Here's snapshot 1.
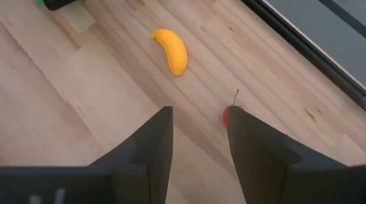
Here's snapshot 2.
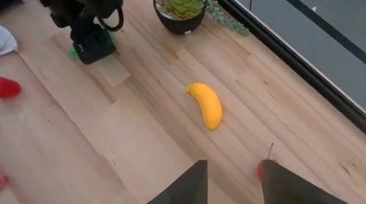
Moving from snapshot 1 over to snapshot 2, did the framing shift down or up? up
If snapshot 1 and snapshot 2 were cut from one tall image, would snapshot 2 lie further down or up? up
